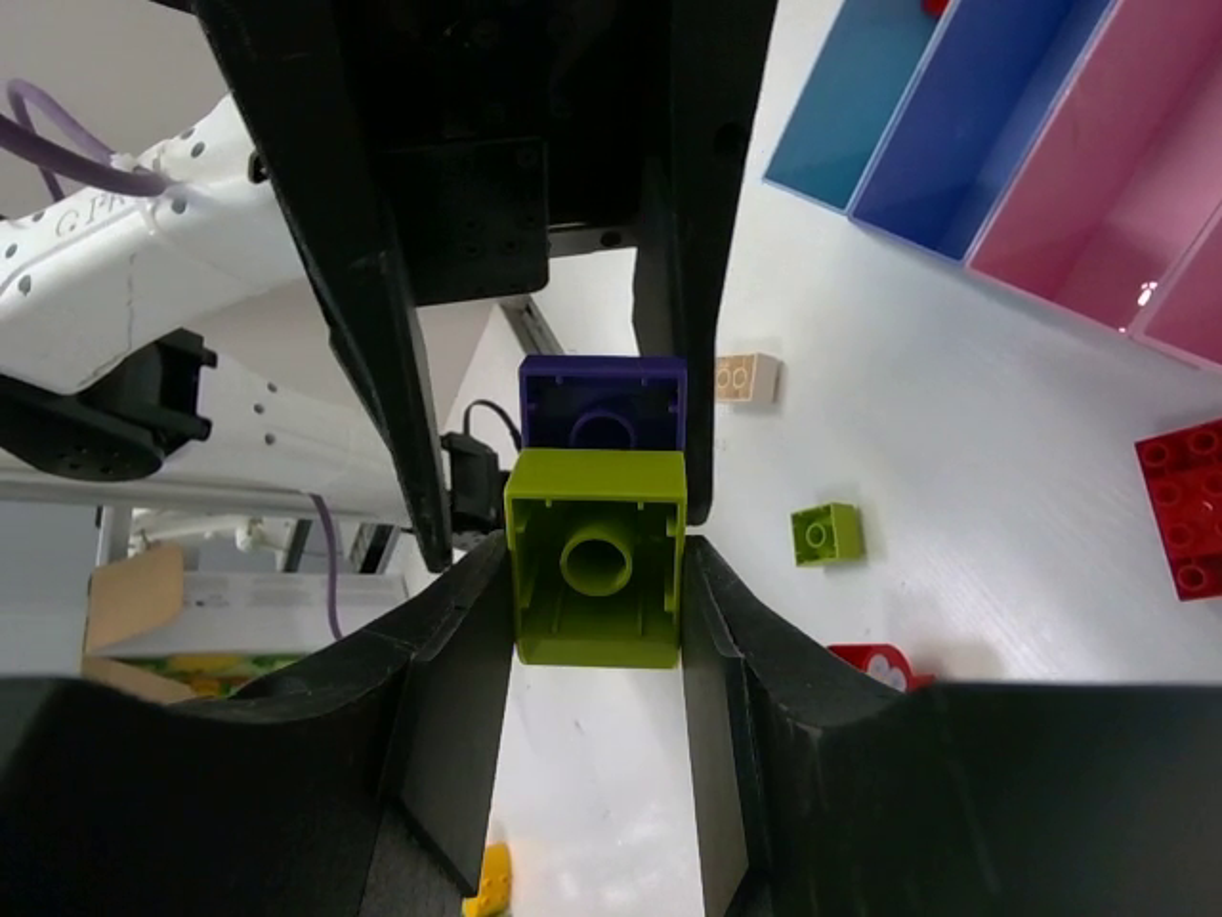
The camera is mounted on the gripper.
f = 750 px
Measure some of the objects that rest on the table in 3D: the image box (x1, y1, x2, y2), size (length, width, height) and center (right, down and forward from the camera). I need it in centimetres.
small green toy block: [790, 502, 865, 565], [3.3, 3.2, 2.1], [12.4, 4.3, 42.3] cm

